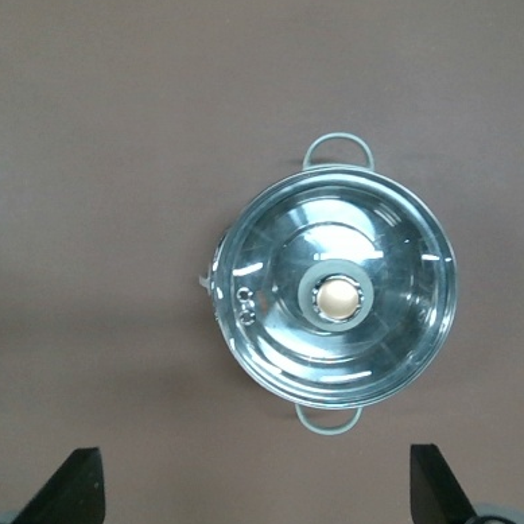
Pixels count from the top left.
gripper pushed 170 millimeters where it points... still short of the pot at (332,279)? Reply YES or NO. YES
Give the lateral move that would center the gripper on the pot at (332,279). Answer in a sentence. The side offset from the fingertips to the pot at (332,279) works out to 51 millimeters right.
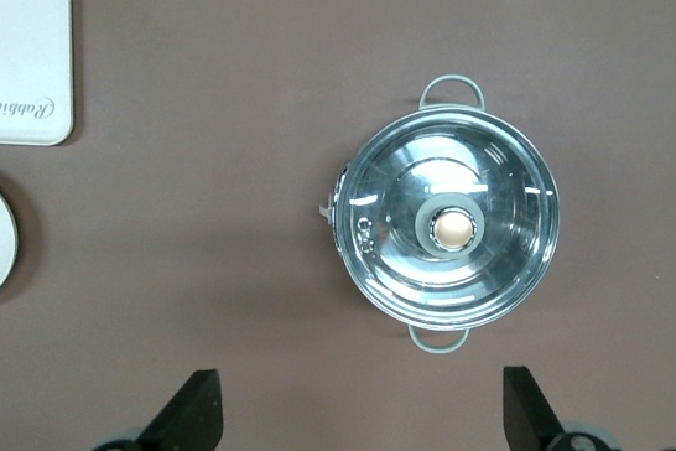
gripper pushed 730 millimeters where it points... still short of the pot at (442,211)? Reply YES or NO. NO
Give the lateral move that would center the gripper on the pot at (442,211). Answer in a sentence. The side offset from the fingertips to the pot at (442,211) works out to 62 millimeters right.
